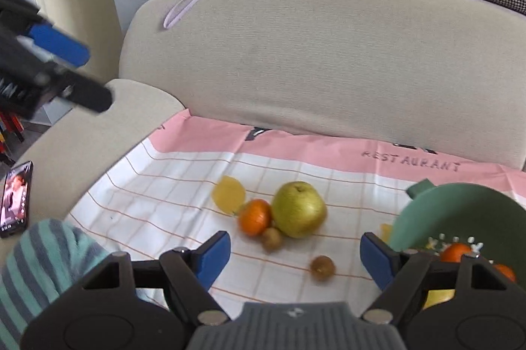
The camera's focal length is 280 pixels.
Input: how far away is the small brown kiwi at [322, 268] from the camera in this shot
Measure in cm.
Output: From where the picture was taken, the small brown kiwi at [322, 268] is about 27.9 cm away.
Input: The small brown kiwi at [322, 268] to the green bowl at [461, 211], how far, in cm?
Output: As the crow flies, the small brown kiwi at [322, 268] to the green bowl at [461, 211] is 17.4 cm.
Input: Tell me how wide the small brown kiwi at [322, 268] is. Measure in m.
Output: Measured across, the small brown kiwi at [322, 268] comes to 0.026 m.
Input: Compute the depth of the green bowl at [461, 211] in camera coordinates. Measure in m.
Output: Looking through the camera, the green bowl at [461, 211] is about 0.285 m away.
